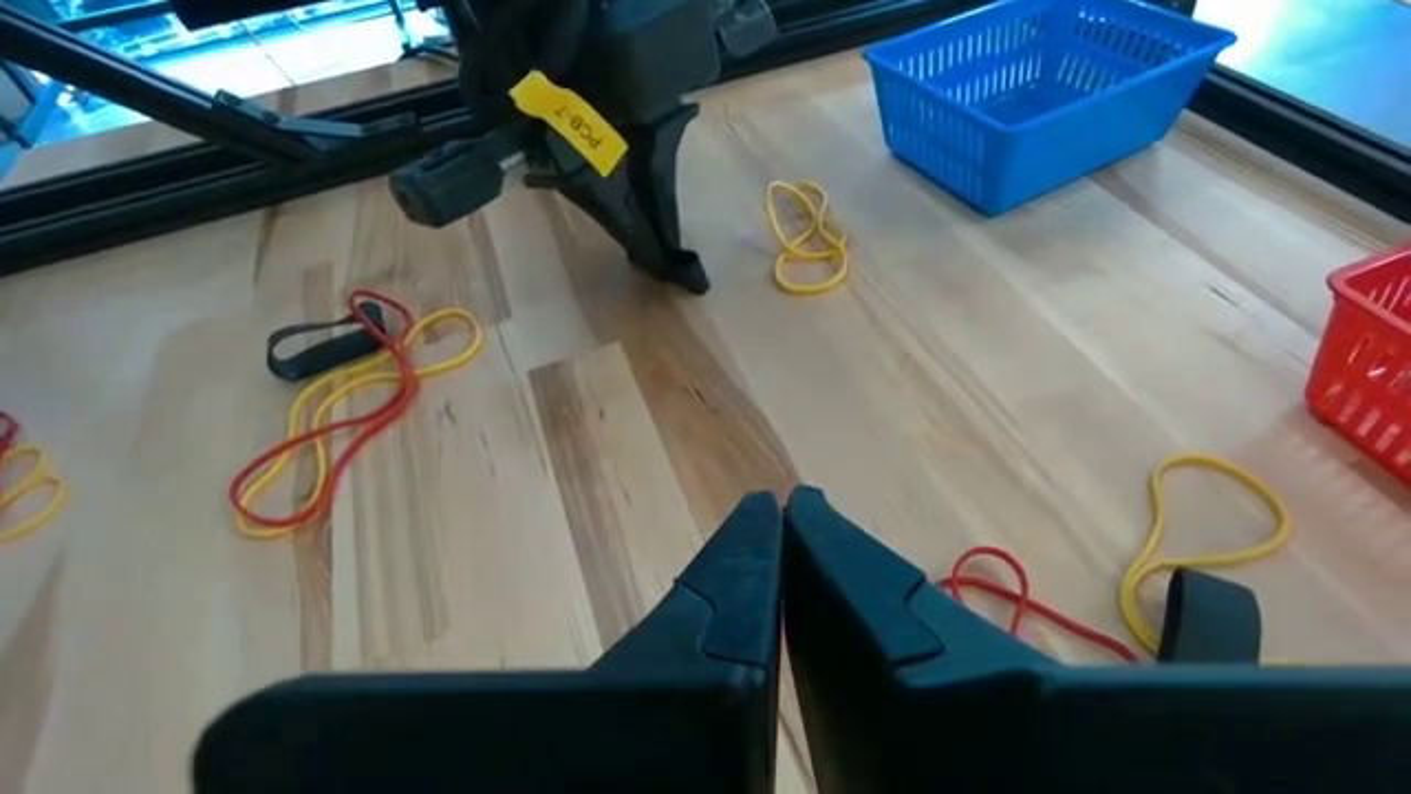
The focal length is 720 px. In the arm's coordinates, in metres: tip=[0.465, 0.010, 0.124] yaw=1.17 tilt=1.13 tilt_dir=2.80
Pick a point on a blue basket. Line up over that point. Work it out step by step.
Blue basket: at (1030, 89)
Going straight down, the gripper lands at: (809, 779)
Error right in the picture ≈ 0.172 m
Error up in the picture ≈ 0.387 m
Picture right, in the arm's axes = (cos(yaw), sin(yaw)) = (cos(1.17), sin(1.17)) = (0.390, 0.921)
Picture up, in the arm's axes = (-sin(yaw), cos(yaw)) = (-0.921, 0.390)
Move = error right * picture right + error up * picture up = 0.172 * (0.390, 0.921) + 0.387 * (-0.921, 0.390) = (-0.289, 0.309) m
Goal = tip + move = (0.465, 0.010) + (-0.289, 0.309) = (0.176, 0.319) m
Distance to move = sqrt((-0.289)^2 + 0.309^2) = 0.423 m
Lined up already (within 0.02 m)? 0.423 >= 0.02, so no
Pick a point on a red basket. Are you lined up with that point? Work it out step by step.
Red basket: at (1359, 382)
Going straight down, the gripper lands at: (809, 779)
Error right in the picture ≈ 0.198 m
Error up in the picture ≈ 0.111 m
Picture right, in the arm's axes = (cos(yaw), sin(yaw)) = (cos(1.17), sin(1.17)) = (0.390, 0.921)
Picture up, in the arm's axes = (-sin(yaw), cos(yaw)) = (-0.921, 0.390)
Move = error right * picture right + error up * picture up = 0.198 * (0.390, 0.921) + 0.111 * (-0.921, 0.390) = (-0.025, 0.226) m
Goal = tip + move = (0.465, 0.010) + (-0.025, 0.226) = (0.440, 0.236) m
Distance to move = sqrt((-0.025)^2 + 0.226^2) = 0.227 m
Lined up (within 0.02 m)? 0.227 >= 0.02, so no
